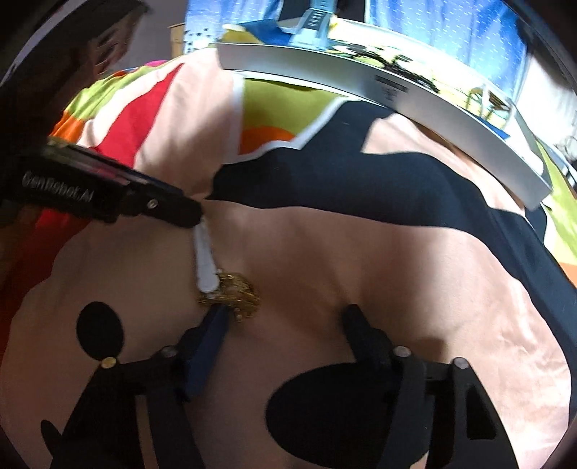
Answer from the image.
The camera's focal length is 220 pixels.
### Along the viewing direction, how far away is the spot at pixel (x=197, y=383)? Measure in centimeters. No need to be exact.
It's 7 cm away.

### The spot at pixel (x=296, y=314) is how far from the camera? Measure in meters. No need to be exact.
I'd say 0.11 m.

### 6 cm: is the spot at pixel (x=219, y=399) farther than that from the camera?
yes

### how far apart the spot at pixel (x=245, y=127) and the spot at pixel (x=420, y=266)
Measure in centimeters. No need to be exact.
My estimate is 16 cm.

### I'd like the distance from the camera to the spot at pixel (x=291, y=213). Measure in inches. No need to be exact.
5 in, roughly.

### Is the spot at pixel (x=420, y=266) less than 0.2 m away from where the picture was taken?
yes

